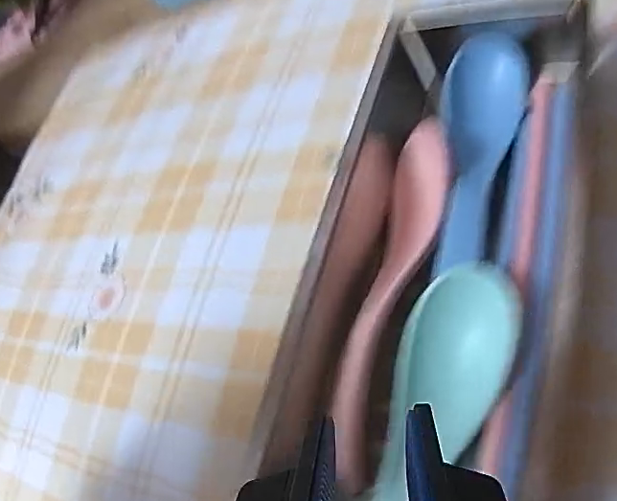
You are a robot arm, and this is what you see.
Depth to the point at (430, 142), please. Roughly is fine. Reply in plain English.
The estimated depth of the point at (430, 142) from the camera is 24 centimetres.
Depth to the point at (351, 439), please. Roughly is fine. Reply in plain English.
The estimated depth of the point at (351, 439) from the camera is 20 centimetres.
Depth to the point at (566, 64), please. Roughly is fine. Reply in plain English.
The estimated depth of the point at (566, 64) from the camera is 25 centimetres.
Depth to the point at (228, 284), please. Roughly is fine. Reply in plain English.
The estimated depth of the point at (228, 284) from the camera is 29 centimetres.
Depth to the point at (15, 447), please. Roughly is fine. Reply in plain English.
The estimated depth of the point at (15, 447) from the camera is 31 centimetres.
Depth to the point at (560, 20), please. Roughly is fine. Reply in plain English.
The estimated depth of the point at (560, 20) from the camera is 23 centimetres.
